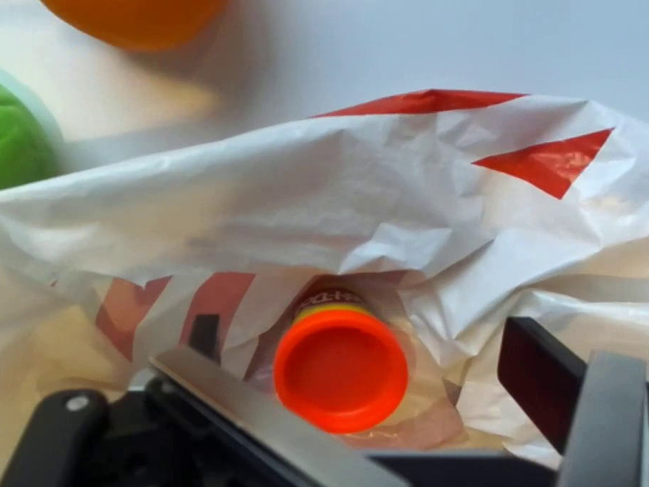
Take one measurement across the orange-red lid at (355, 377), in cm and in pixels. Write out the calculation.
Physical size ≈ 4.9 cm
Endpoints: (283, 336), (399, 402)
Size in pixels = √((399 − 283)² + (402 − 336)²) = 133 px
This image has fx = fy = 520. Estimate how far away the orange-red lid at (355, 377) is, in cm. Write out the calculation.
Depth = focal length × physical size ÷ size in pixels = 520 × 4.9 ÷ 133 = 19.2 cm
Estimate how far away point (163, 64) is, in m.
0.221
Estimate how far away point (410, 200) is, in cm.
19.8
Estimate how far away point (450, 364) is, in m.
0.231
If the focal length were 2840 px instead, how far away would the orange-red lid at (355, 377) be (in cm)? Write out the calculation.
Depth = focal length × physical size ÷ size in pixels = 2840 × 4.9 ÷ 133 = 104.6 cm
